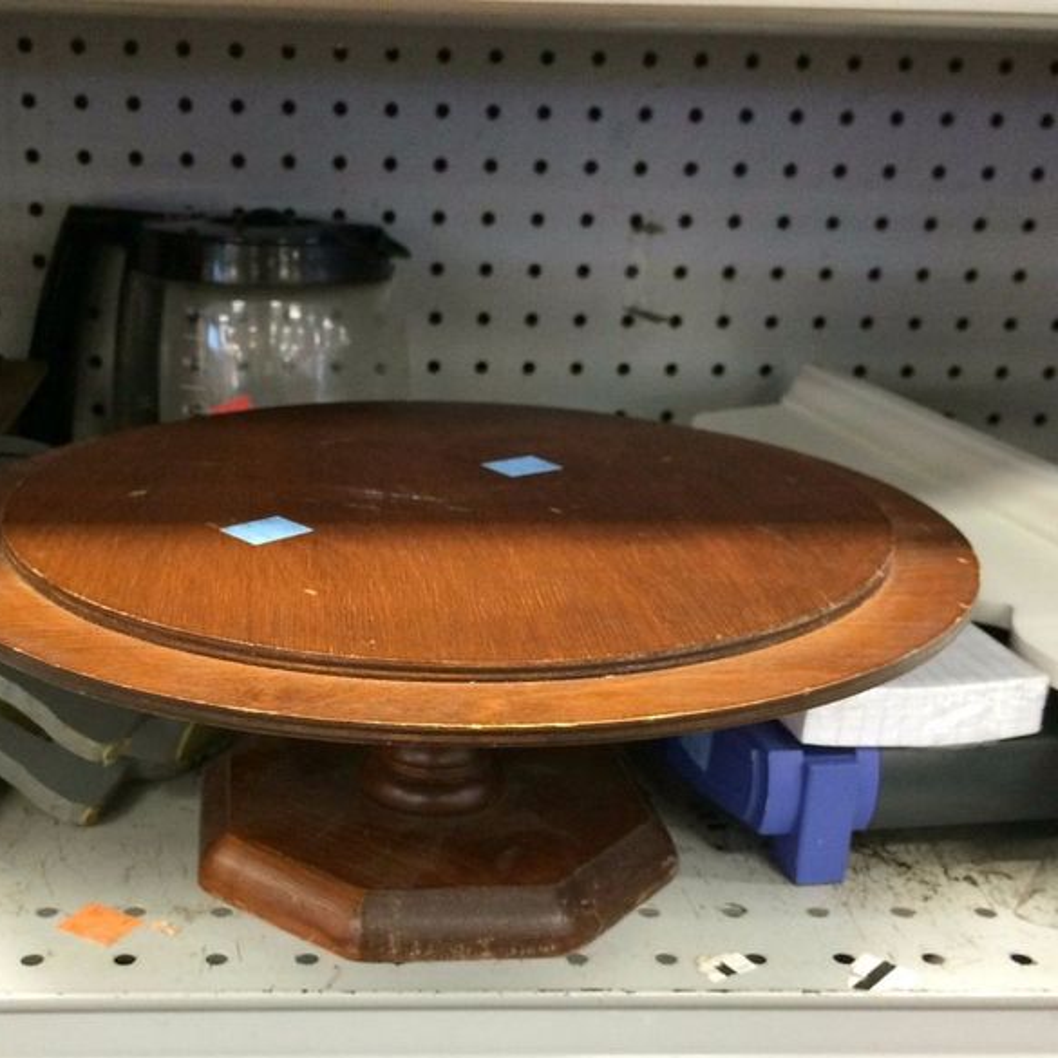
[INFO] measured depth of the black carafe lid at (264, 252) (cm): 88
[INFO] measured distance the blue plastic object at (784, 793) to the black carafe lid at (264, 252) (cm): 33
[INFO] range to the octagonal wooden base at (431, 849) (cm): 72
